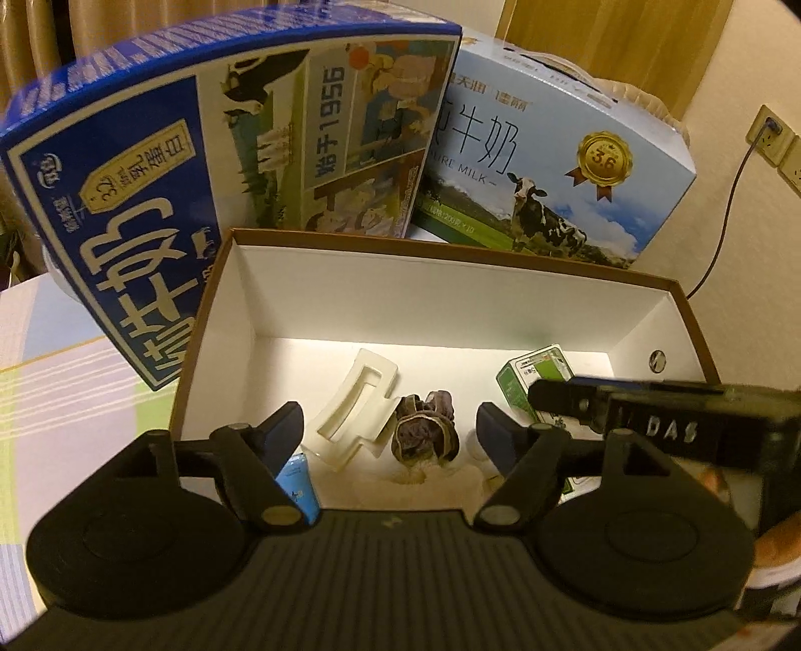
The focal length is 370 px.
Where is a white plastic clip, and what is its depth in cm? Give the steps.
Location: (349, 421)
Edges: (334, 395), (381, 429)
Span in the image = √((381 − 334)² + (429 − 395)²) = 58 px
True span ≈ 4.0 cm
Distance from the camera = focal length × true span ÷ span in the image = 370 × 4.0 ÷ 58 = 25.5 cm
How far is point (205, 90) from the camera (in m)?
0.129
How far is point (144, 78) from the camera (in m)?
0.103
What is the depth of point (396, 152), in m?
0.264
